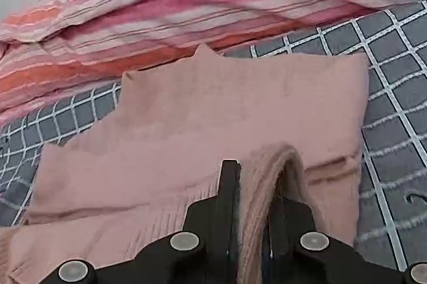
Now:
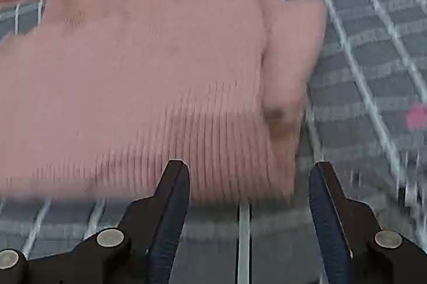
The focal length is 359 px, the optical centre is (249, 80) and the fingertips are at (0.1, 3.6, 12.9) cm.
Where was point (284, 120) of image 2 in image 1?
[347, 163]
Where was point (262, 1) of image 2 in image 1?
[312, 61]
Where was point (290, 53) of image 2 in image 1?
[342, 102]
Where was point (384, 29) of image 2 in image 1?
[417, 66]
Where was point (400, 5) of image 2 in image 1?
out of view
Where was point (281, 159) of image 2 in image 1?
[348, 196]
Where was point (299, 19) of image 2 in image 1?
[345, 71]
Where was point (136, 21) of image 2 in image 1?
[207, 94]
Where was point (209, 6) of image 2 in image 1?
[267, 72]
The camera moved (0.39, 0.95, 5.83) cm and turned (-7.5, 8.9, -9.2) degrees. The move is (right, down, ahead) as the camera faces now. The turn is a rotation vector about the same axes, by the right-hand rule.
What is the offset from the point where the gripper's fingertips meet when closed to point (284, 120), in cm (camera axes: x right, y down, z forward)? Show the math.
Same point in image 1: (347, 163)
Lens distortion: small
With the camera's turn undone = (347, 163) rotated by (7.5, -8.9, 9.2) degrees = (278, 123)
Parallax in x = 278 − 284 = -6 px, too small to triangulate
Depth by eye ≈ 21.3 cm
Right of the camera = (x − centre x) × depth ÷ focal length = (284 − 249) × 21.3 ÷ 359 = 2.1 cm
Down from the camera = (y − centre y) × depth ÷ focal length = (120 − 80) × 21.3 ÷ 359 = 2.4 cm
Offset = (right, down, depth) − fingertips = (2.1, 2.4, 21.3) − (0.1, 3.6, 12.9) = (2.0, -1.2, 8.4) cm
If I closed now, would that point be between the fingertips? no
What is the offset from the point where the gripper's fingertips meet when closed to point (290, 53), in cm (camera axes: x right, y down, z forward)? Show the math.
Same point in image 1: (342, 102)
Lens distortion: too large to triangulate
Depth by eye ≈ 26.5 cm
Right of the camera = (x − centre x) × depth ÷ focal length = (290 − 249) × 26.5 ÷ 359 = 3.0 cm
Down from the camera = (y − centre y) × depth ÷ focal length = (53 − 80) × 26.5 ÷ 359 = -2.0 cm
Offset = (right, down, depth) − fingertips = (3.0, -2.0, 26.5) − (0.1, 3.6, 12.9) = (2.9, -5.6, 13.6) cm
If I closed now, would that point be between the fingertips? no
